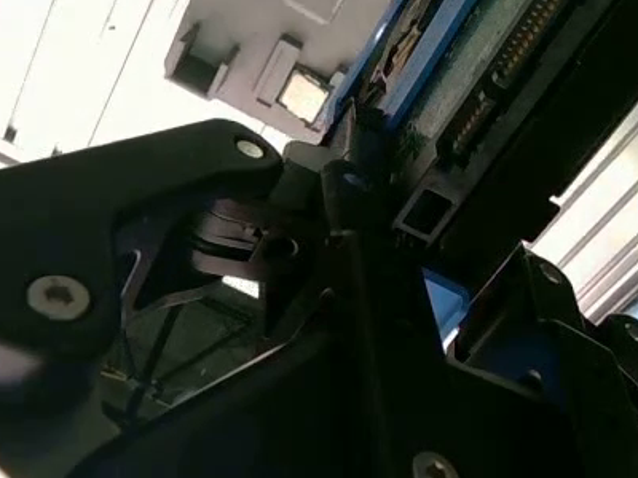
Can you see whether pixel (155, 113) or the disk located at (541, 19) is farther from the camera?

Of the two, pixel (155, 113) and the disk located at (541, 19), the farther is pixel (155, 113).

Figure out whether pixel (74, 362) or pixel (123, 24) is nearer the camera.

Comparing how far pixel (123, 24) and pixel (74, 362) are from the camera, the nearer is pixel (74, 362).

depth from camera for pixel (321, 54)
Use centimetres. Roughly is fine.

The camera is separated from pixel (321, 54) by 48 cm.

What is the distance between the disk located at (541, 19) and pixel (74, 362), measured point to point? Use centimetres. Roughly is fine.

distance from the disk located at (541, 19) to pixel (74, 362) is roughly 9 cm

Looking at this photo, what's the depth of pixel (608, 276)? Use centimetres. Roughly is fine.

Relative to the camera, pixel (608, 276) sits at a depth of 58 cm.

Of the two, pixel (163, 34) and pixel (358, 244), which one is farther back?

In this photo, of pixel (163, 34) and pixel (358, 244), the more distant one is pixel (163, 34).

